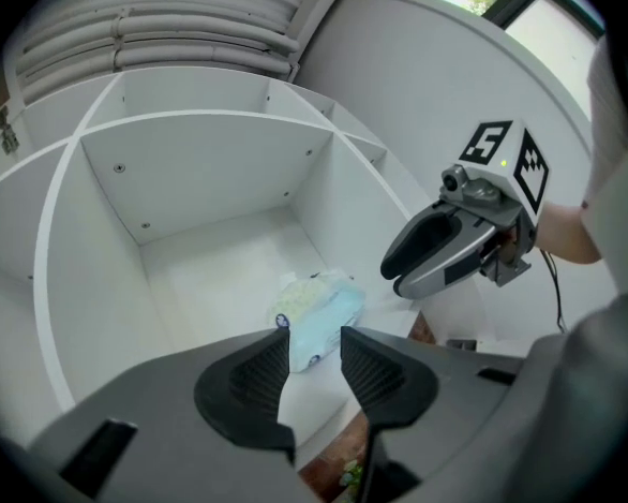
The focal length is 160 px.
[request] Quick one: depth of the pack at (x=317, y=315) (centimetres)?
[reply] 17.6
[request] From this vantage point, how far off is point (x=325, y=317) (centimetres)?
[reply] 17.7
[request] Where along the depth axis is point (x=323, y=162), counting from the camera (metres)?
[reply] 0.328
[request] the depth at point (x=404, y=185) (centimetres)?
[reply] 47.1
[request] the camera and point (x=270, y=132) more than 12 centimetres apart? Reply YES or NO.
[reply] YES
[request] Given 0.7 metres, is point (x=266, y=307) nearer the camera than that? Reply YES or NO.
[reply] YES
